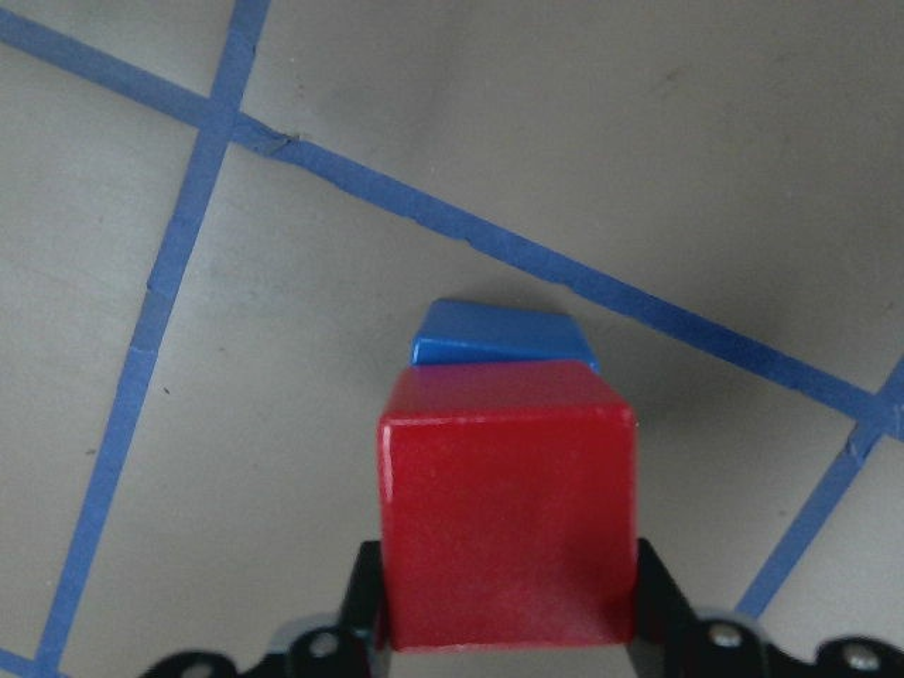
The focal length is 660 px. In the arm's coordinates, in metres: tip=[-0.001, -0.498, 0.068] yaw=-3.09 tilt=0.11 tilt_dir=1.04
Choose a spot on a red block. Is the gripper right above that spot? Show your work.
Red block: at (506, 458)
Spot straight below the gripper: (503, 575)
Error right in the picture ≈ 0.001 m
Error up in the picture ≈ 0.041 m
Picture right, in the arm's axes = (cos(yaw), sin(yaw)) = (cos(-3.09), sin(-3.09)) = (-0.999, -0.052)
Picture up, in the arm's axes = (-sin(yaw), cos(yaw)) = (0.052, -0.999)
Move = error right × picture right + error up × picture up = 0.001 × (-0.999, -0.052) + 0.041 × (0.052, -0.999) = (0.001, -0.041) m
Goal = tip + move = (-0.001, -0.498) + (0.001, -0.041) = (0.000, -0.539) m
Length of the move = √(0.001² + (-0.041)²) = 0.041 m
Lined up (within 0.02 m)? 0.041 ≥ 0.02, so no
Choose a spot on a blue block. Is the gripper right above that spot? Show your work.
Blue block: at (459, 331)
Spot straight below the gripper: (503, 575)
Error right in the picture ≈ -0.011 m
Error up in the picture ≈ 0.055 m
Picture right, in the arm's axes = (cos(yaw), sin(yaw)) = (cos(-3.09), sin(-3.09)) = (-0.999, -0.052)
Picture up, in the arm's axes = (-sin(yaw), cos(yaw)) = (0.052, -0.999)
Move = error right × picture right + error up × picture up = -0.011 × (-0.999, -0.052) + 0.055 × (0.052, -0.999) = (0.014, -0.054) m
Goal = tip + move = (-0.001, -0.498) + (0.014, -0.054) = (0.013, -0.552) m
Length of the move = √(0.014² + (-0.054)²) = 0.056 m
Lined up (within 0.02 m)? 0.056 ≥ 0.02, so no
